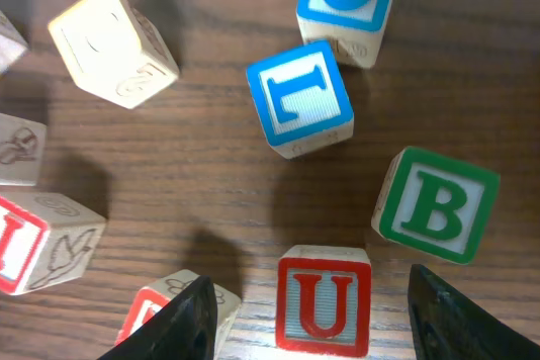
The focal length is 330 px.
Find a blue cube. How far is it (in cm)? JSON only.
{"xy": [300, 99], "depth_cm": 10.9}
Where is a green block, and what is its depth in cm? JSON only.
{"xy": [438, 196], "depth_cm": 10.1}
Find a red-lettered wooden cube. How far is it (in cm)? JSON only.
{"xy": [325, 272], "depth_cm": 10.4}
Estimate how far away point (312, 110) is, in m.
0.11
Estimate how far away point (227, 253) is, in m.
0.14
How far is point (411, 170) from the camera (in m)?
0.10
